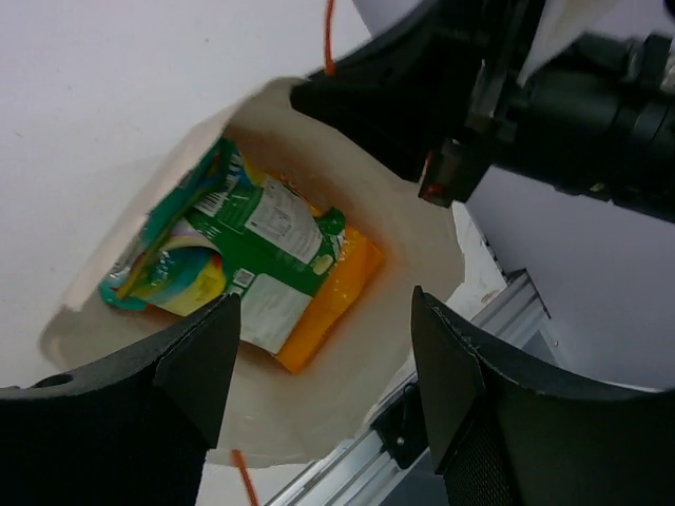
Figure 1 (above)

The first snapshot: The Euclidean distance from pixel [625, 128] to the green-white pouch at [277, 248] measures 8.8 inches.
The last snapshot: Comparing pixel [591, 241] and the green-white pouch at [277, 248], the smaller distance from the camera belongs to the green-white pouch at [277, 248].
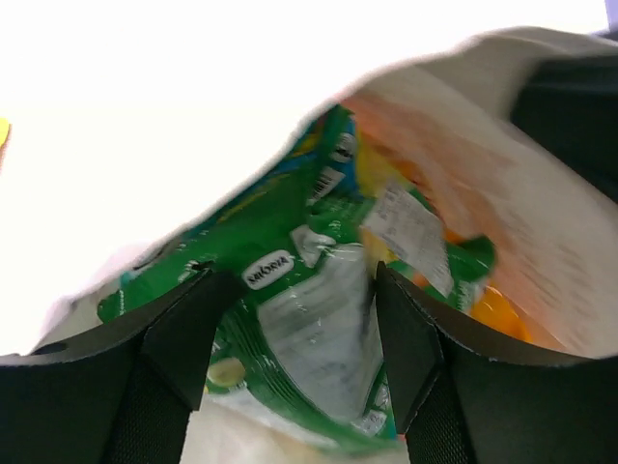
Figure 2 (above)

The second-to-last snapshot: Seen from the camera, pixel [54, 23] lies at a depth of 16.9 inches.
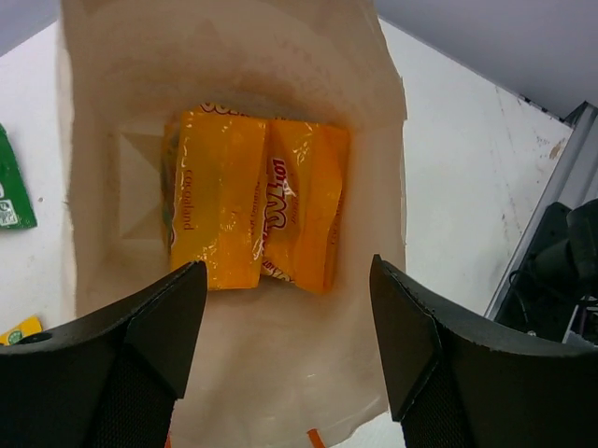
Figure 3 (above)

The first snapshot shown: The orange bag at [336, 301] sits 13.3 inches from the camera.
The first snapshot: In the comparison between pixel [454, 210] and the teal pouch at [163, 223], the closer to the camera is the teal pouch at [163, 223].
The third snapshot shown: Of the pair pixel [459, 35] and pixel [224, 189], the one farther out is pixel [459, 35].
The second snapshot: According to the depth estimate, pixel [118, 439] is 2.9 inches from the camera.
